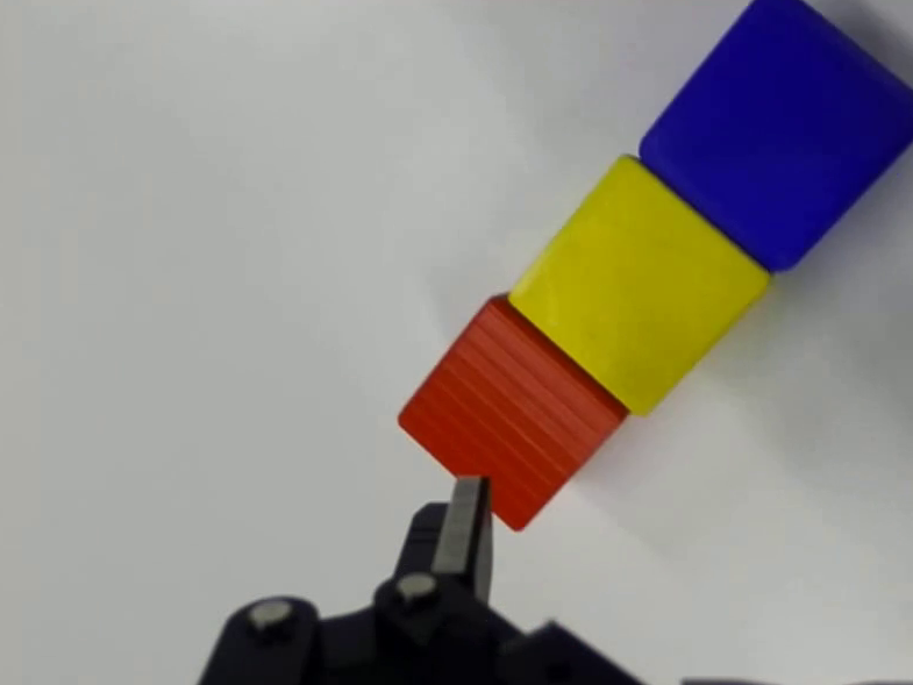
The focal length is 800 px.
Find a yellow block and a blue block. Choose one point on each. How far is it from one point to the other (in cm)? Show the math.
Yellow block: at (636, 287), depth ≈ 20.3 cm
Blue block: at (791, 119), depth ≈ 18.4 cm
Gap across the image ≈ 5.0 cm
Depth gap = 20.3 - 18.4 = 1.9 cm
Straight-line distance = sqrt(gap across the image^2 + depth gap^2) = sqrt(5.0^2 + 1.9^2) = 5.3 cm
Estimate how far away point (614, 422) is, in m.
0.21
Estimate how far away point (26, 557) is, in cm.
35.9
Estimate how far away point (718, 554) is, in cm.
26.5
